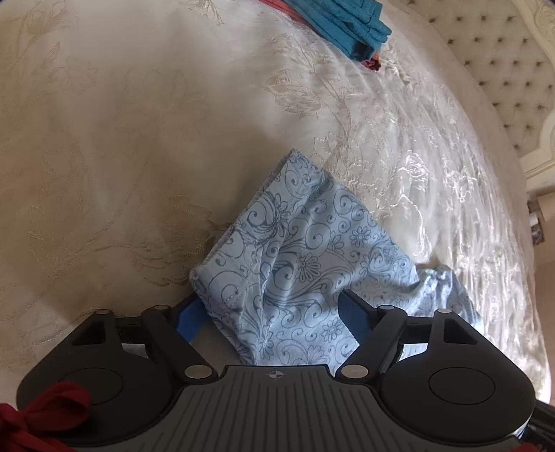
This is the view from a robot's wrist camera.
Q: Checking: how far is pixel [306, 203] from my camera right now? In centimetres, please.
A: 16.2 cm
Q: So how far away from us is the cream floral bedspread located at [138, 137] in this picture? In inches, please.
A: 5.0 in
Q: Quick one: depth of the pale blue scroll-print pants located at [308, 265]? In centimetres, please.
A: 15.4 cm
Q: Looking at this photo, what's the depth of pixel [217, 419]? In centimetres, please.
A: 4.4 cm
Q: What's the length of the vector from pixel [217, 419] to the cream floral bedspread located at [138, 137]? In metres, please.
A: 0.138 m
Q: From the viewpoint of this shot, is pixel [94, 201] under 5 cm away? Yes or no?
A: no
